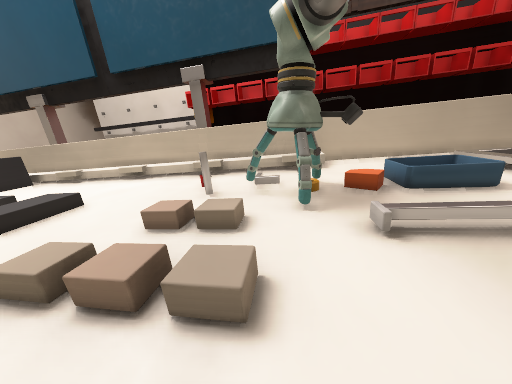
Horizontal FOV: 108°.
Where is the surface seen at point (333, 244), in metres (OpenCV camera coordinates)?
(0.078, 0.053, 0.188)

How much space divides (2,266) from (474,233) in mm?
425

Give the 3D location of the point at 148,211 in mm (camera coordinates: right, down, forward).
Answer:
(-145, 26, 252)

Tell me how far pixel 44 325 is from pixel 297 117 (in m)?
0.33

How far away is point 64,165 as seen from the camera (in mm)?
902

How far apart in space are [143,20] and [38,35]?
520mm

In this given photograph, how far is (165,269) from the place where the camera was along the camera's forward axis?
162mm

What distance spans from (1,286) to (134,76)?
3.069ft

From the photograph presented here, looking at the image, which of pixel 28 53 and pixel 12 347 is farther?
pixel 28 53

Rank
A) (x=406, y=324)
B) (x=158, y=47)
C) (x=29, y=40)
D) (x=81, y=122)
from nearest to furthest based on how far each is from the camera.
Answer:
(x=406, y=324), (x=158, y=47), (x=29, y=40), (x=81, y=122)

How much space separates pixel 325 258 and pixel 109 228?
30.1 cm

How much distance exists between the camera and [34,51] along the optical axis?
84.2 cm

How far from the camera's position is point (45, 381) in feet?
0.32

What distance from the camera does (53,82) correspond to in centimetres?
87.1

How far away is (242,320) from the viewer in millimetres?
115

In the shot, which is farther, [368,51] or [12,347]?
[368,51]

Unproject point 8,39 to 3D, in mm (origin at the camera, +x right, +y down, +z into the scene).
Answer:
(-1121, -691, 846)

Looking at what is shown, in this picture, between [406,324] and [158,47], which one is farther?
[158,47]

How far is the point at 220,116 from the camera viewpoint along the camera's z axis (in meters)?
1.89

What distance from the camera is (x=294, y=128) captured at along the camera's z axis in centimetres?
28.4

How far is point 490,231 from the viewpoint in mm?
184

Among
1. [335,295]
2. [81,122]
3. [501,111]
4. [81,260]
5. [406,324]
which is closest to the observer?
[406,324]

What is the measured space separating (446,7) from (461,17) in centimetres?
18.6
